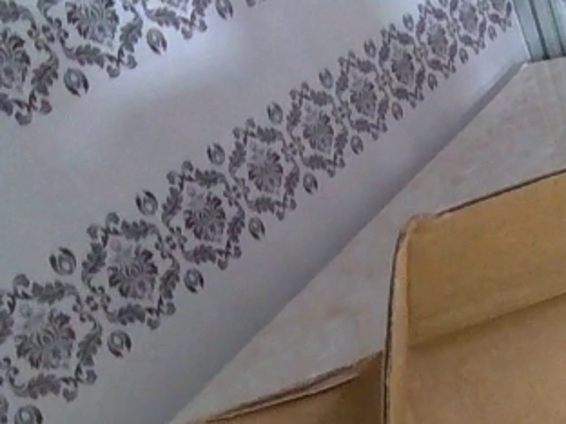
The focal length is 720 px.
Operator: Is the spot at [505, 394] at less than 2 inches from the camera? (yes/no)
Robot: no
Operator: Which one is farther, camera-wise: the spot at [367, 383] or the spot at [278, 22]?
Robot: the spot at [278, 22]
Operator: What distance separates the spot at [64, 298] from the camera? Don't use digits.
Robot: sixteen inches
Operator: Could you work out the distance between the spot at [126, 29] and the spot at [278, 22]? Don't use digits.
Robot: five inches
Operator: please estimate depth for the spot at [126, 29]
Don't use digits.
Robot: seventeen inches
